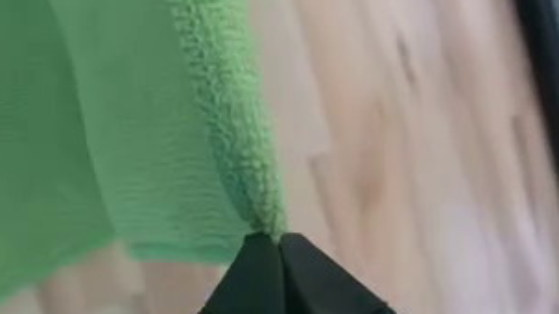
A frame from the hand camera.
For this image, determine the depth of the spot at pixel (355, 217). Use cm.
approximately 34.0 cm
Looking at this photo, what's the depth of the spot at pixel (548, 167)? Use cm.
approximately 48.7 cm
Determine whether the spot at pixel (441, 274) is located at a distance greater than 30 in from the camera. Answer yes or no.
no
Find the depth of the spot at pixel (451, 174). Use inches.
approximately 15.9 in
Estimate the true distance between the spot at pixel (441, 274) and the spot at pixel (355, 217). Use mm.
approximately 83 mm
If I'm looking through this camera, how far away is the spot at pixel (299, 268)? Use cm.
approximately 9.0 cm
